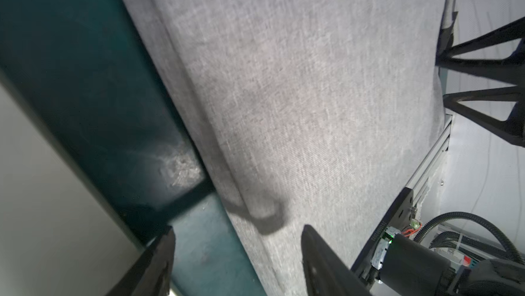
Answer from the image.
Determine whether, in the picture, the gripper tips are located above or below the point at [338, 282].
above

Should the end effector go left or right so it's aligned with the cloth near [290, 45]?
right

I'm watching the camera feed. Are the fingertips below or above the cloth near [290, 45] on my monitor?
below

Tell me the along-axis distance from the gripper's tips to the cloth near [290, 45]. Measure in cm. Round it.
2

